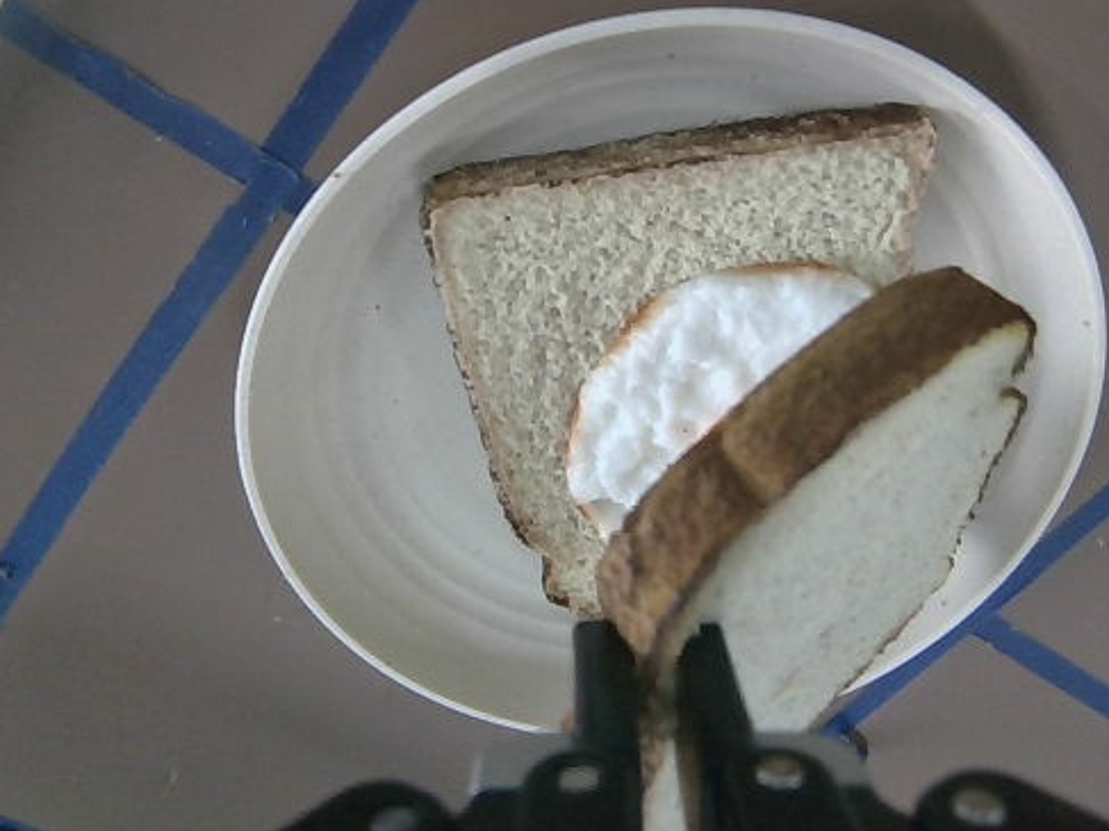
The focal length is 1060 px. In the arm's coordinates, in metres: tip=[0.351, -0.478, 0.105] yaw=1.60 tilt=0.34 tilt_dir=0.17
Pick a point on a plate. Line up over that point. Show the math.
Plate: pixel (365, 474)
Where the gripper would land: (601, 399)
Error right in the picture ≈ -0.058 m
Error up in the picture ≈ -0.028 m
Picture right, in the arm's axes = (cos(yaw), sin(yaw)) = (cos(1.60), sin(1.60)) = (-0.029, 1.000)
Picture up, in the arm's axes = (-sin(yaw), cos(yaw)) = (-1.000, -0.029)
Move = error right * picture right + error up * picture up = -0.058 * (-0.029, 1.000) + (-0.028) * (-1.000, -0.029) = (0.030, -0.057) m
Goal = tip + move = (0.351, -0.478) + (0.030, -0.057) = (0.381, -0.535) m
Distance to move = sqrt(0.030^2 + (-0.057)^2) = 0.064 m
Lined up already (within 0.02 m)? 0.064 >= 0.02, so no
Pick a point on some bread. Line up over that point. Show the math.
Bread: pixel (804, 527)
Where the gripper would land: (601, 399)
Error right in the picture ≈ 0.023 m
Error up in the picture ≈ 0.024 m (measured in the arm's xy plane; from this camera angle, the point appears below the landing spot)
Picture right, in the arm's axes = (cos(yaw), sin(yaw)) = (cos(1.60), sin(1.60)) = (-0.029, 1.000)
Picture up, in the arm's axes = (-sin(yaw), cos(yaw)) = (-1.000, -0.029)
Move = error right * picture right + error up * picture up = 0.023 * (-0.029, 1.000) + 0.024 * (-1.000, -0.029) = (-0.025, 0.022) m
Goal = tip + move = (0.351, -0.478) + (-0.025, 0.022) = (0.326, -0.456) m
Distance to move = sqrt((-0.025)^2 + 0.022^2) = 0.033 m
Lined up already (within 0.02 m)? 0.033 >= 0.02, so no
